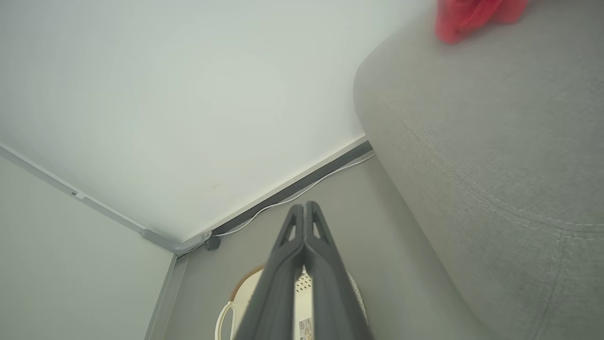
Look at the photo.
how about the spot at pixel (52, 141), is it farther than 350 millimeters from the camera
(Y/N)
Y.

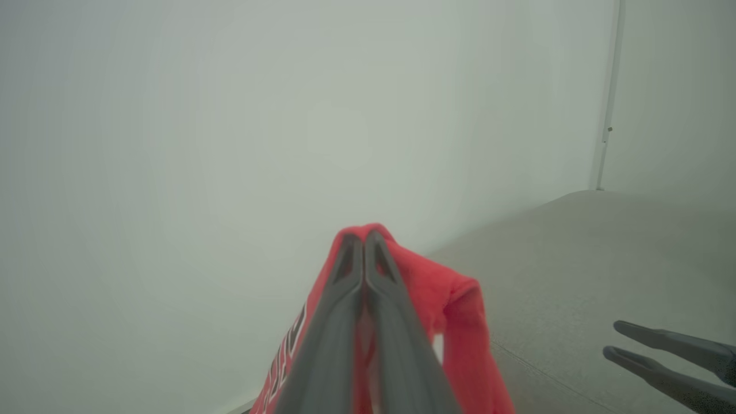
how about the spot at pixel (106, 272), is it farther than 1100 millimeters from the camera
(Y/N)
N.

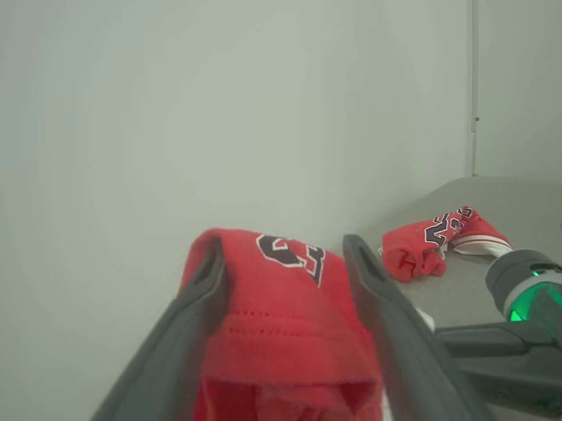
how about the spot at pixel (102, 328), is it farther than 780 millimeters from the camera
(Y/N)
N.

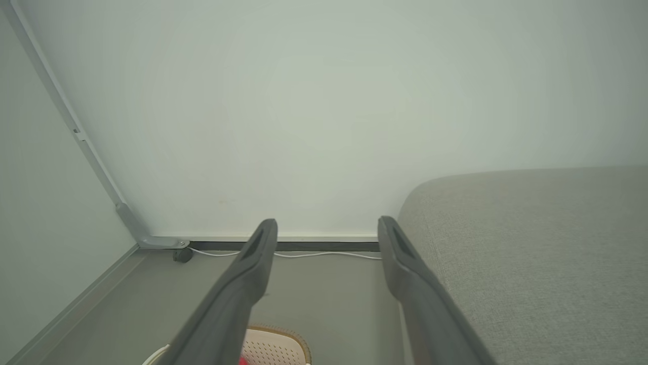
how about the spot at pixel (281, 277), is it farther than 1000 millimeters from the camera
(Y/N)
N.

